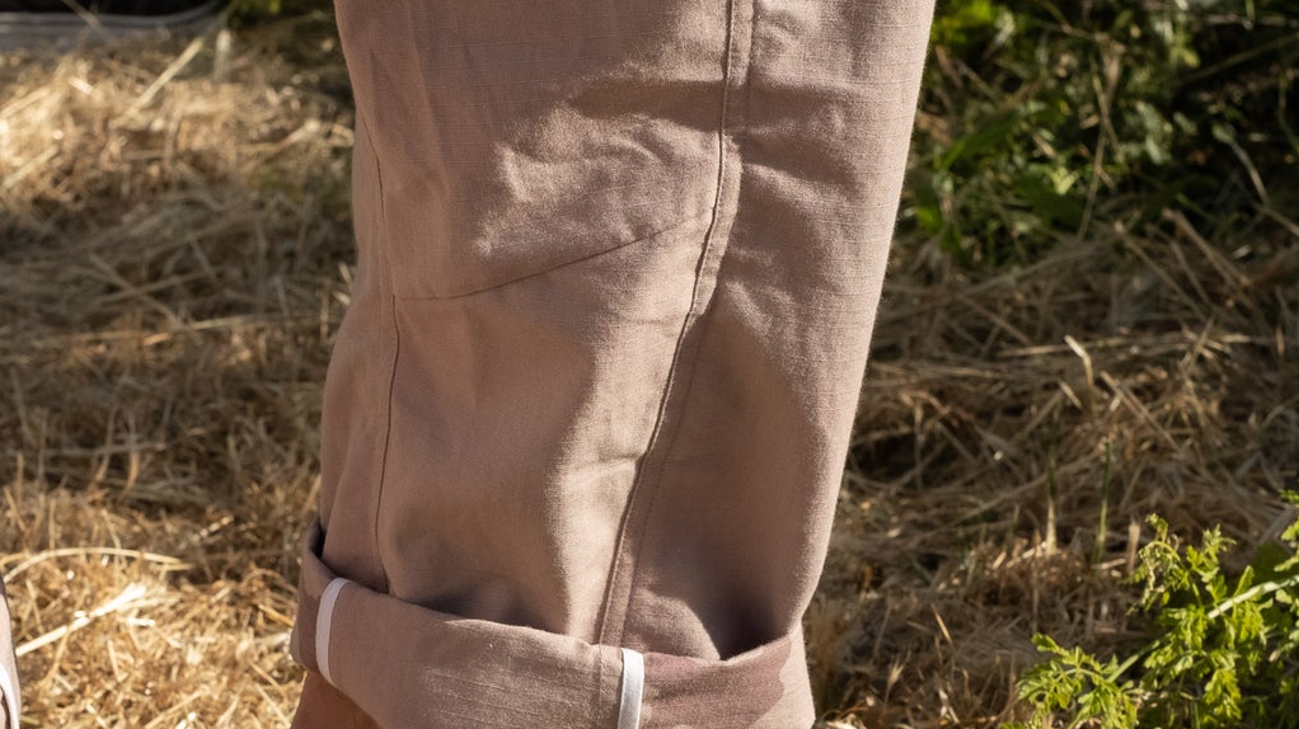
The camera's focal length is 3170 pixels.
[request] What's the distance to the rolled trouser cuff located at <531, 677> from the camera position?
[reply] approx. 94.8 centimeters
